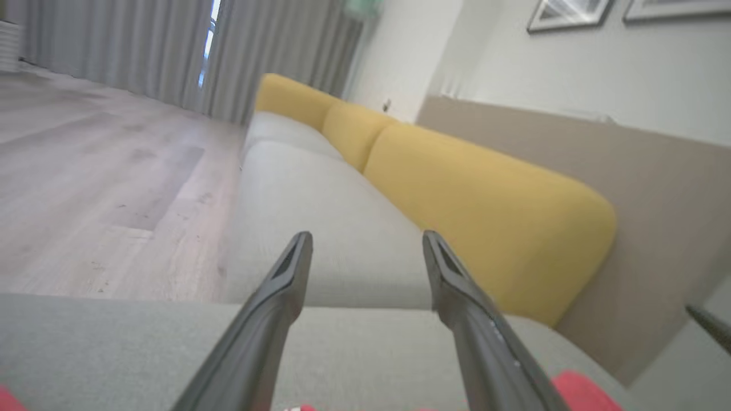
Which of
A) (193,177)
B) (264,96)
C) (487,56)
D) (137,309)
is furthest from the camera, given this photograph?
(264,96)

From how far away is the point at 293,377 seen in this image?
0.879 feet

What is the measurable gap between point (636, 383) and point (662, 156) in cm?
70.9

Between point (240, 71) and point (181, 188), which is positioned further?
point (240, 71)

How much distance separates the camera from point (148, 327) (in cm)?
26.9

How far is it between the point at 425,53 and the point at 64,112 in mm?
2325

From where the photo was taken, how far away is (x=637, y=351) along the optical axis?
68.5 centimetres

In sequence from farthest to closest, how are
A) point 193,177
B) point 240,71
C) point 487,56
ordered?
point 240,71 → point 487,56 → point 193,177

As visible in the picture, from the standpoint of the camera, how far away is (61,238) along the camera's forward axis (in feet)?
2.540

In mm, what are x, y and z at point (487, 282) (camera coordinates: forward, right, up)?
(749, 327, -174)

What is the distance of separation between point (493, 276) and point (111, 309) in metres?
0.764

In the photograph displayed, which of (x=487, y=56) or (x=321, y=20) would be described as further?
(x=321, y=20)

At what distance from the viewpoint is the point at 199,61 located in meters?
2.783

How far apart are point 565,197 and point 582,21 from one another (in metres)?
1.112

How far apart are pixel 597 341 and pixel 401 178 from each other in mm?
862

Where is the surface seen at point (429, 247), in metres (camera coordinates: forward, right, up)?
(0.099, 0.023, -0.010)

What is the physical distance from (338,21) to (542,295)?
3.420 m

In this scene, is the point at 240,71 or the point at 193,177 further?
the point at 240,71

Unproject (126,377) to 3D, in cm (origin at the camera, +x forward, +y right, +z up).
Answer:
(21.4, -19.3, -12.9)

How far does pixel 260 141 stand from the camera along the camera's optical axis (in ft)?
4.392

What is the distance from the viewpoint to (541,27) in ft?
4.556

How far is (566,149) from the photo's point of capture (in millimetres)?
949

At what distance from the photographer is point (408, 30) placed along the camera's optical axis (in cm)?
216.9
